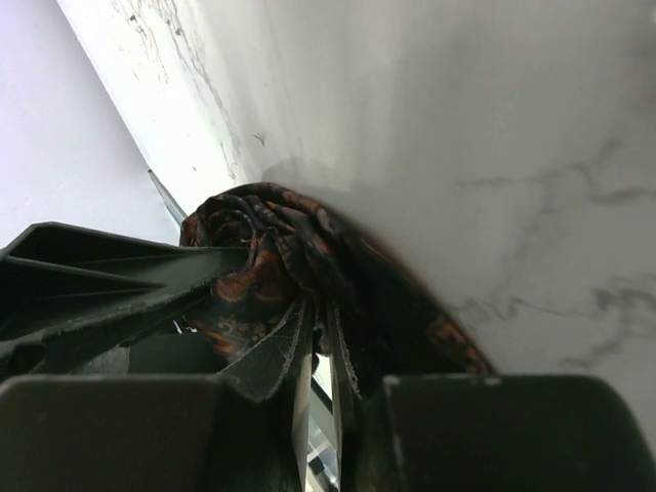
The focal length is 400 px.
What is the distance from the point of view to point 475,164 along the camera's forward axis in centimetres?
6.1

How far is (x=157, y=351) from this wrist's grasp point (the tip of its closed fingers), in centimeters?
7.6

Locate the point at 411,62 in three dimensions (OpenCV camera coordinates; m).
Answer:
(0.013, -0.028, 0.061)

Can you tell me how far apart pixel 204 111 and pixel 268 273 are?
0.090 m

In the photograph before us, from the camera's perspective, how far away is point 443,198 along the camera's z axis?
2.81 inches

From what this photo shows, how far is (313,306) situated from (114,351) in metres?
0.086

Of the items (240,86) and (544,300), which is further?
(240,86)

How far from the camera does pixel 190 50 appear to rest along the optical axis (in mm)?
150

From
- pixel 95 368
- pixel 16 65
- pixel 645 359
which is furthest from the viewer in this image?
pixel 16 65

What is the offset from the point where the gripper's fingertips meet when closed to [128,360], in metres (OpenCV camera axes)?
(-0.080, 0.026, 0.017)

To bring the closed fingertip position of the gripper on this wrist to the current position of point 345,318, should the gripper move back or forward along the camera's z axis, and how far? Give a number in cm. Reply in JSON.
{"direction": "back", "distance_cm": 3.6}

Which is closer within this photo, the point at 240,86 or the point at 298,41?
the point at 298,41

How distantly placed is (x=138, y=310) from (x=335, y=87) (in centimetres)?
9.1

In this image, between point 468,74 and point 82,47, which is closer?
point 468,74

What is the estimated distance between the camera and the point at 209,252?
0.515 ft

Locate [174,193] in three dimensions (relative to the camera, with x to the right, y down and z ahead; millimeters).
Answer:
(-187, -67, 498)

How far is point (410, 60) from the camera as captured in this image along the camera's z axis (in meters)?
0.061

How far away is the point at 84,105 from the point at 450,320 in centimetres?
69.8

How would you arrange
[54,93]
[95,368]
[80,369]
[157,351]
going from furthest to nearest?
[54,93]
[157,351]
[95,368]
[80,369]

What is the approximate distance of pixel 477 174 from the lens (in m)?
0.062

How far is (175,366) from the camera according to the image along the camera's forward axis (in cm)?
16.4

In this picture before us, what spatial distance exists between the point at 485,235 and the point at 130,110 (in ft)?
1.499

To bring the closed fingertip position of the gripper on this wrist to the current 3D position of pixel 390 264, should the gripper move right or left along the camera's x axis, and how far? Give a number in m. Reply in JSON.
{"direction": "right", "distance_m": 0.018}

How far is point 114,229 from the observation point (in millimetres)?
742

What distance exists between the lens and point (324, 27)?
0.074 metres

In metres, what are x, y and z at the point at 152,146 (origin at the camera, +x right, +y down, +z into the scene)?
(-0.191, -0.112, 0.441)

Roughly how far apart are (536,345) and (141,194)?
775mm
